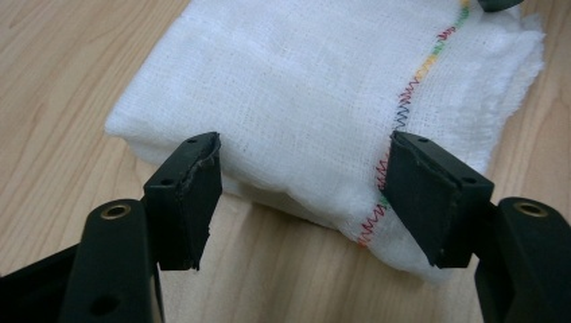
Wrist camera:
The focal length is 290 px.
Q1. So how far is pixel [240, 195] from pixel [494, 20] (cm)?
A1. 12 cm.

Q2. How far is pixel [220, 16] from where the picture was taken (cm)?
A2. 11 cm.

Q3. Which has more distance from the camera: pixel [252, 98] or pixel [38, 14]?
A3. Pixel [38, 14].

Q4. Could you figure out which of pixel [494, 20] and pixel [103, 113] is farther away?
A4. Pixel [103, 113].

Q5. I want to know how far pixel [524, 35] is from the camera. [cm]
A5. 11 cm.

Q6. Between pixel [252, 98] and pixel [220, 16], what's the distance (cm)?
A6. 4 cm.

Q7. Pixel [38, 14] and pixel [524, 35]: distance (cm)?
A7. 26 cm.

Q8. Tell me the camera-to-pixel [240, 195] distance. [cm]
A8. 12 cm.

